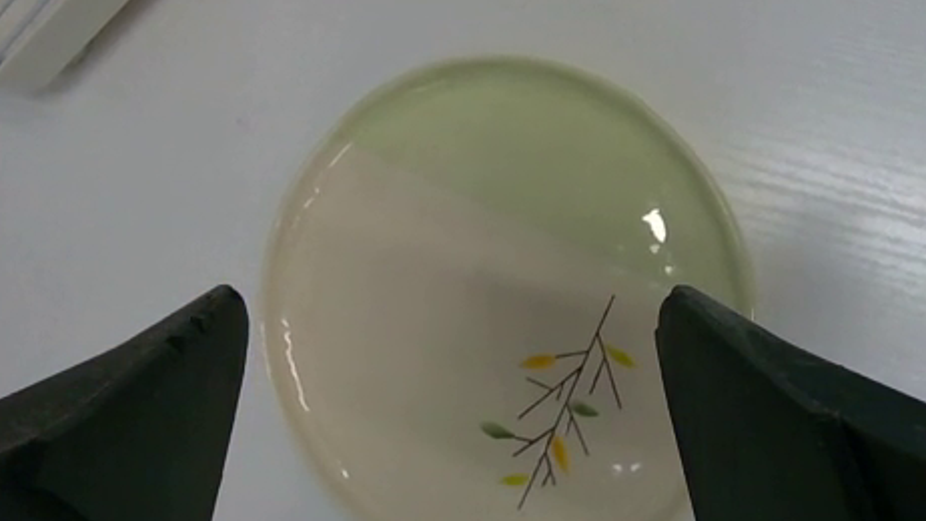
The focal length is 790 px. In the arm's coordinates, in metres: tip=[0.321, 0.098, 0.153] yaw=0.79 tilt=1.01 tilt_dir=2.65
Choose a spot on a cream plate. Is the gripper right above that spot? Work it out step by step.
Cream plate: pixel (484, 239)
Where the gripper would land: (634, 286)
Error right in the picture: about -0.061 m
Error up in the picture: about 0.019 m
Picture right, in the arm's axes = (cos(yaw), sin(yaw)) = (cos(0.79), sin(0.79)) = (0.704, 0.710)
Picture up, in the arm's axes = (-sin(yaw), cos(yaw)) = (-0.710, 0.704)
Move = error right * picture right + error up * picture up = -0.061 * (0.704, 0.710) + 0.019 * (-0.710, 0.704) = (-0.056, -0.030) m
New position = tip + move = (0.321, 0.098) + (-0.056, -0.030) = (0.265, 0.068) m
Distance to move = sqrt((-0.056)^2 + (-0.030)^2) = 0.064 m
Lined up (within 0.02 m)? 0.064 >= 0.02, so no
